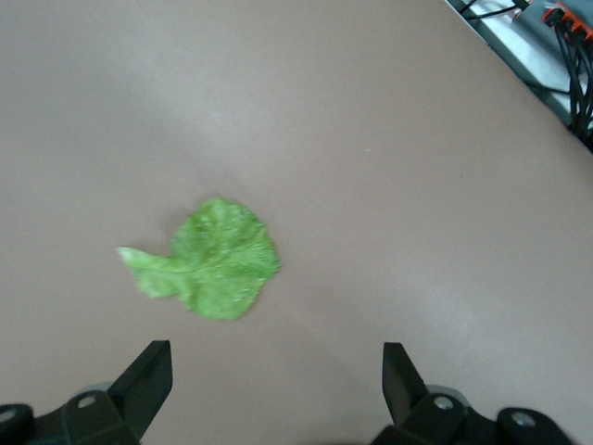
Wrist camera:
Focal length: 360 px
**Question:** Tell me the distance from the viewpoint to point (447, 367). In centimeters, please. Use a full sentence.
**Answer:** Seen from the camera, point (447, 367) lies at a depth of 41.0 centimeters.

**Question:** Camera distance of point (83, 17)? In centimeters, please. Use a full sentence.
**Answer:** From where the picture was taken, point (83, 17) is about 37.4 centimeters away.

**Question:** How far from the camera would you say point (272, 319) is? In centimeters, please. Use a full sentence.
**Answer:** The distance between the lens and point (272, 319) is 40.2 centimeters.

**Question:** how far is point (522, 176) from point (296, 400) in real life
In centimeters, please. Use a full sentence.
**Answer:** The 3D distance between point (296, 400) and point (522, 176) comes to 35.7 centimeters.

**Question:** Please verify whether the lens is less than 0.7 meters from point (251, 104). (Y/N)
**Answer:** Y

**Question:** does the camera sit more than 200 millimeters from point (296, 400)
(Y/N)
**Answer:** Y

